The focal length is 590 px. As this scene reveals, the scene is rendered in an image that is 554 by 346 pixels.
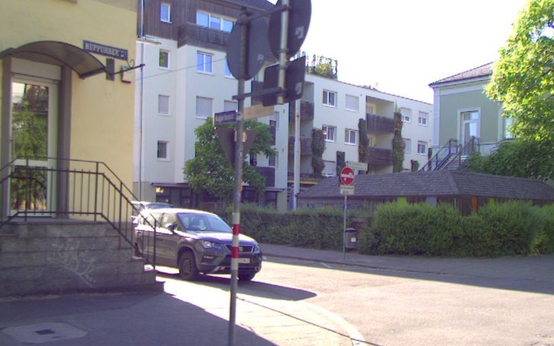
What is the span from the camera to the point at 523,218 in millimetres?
20353

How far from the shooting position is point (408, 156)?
5791cm

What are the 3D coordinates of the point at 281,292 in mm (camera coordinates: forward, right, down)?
(11388, 82, 2229)

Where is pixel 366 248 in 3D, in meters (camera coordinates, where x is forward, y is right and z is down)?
(21.73, 3.20, 2.65)

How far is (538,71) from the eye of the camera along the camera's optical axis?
29620mm

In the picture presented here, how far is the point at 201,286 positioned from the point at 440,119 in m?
33.1

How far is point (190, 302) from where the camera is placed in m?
8.36

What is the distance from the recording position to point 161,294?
29.6 feet

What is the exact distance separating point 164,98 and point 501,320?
31393 millimetres

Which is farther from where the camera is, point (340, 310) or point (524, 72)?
point (524, 72)

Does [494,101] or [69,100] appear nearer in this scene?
[69,100]

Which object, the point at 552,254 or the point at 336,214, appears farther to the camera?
the point at 336,214

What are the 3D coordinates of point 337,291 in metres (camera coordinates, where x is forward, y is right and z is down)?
(11.49, 1.15, 2.23)

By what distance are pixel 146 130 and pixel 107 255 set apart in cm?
2823

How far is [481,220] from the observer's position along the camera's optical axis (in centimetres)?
2066

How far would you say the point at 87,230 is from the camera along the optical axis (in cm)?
878

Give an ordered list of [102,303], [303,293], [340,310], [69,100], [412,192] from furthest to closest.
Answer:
[412,192] > [303,293] > [69,100] > [340,310] > [102,303]

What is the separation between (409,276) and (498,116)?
26595 mm

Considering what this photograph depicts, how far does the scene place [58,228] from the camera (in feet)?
27.7

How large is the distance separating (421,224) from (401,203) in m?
1.09

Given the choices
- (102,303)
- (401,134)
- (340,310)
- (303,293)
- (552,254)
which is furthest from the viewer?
(401,134)

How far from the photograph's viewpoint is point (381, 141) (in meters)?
57.3

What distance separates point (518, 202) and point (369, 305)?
1288 centimetres
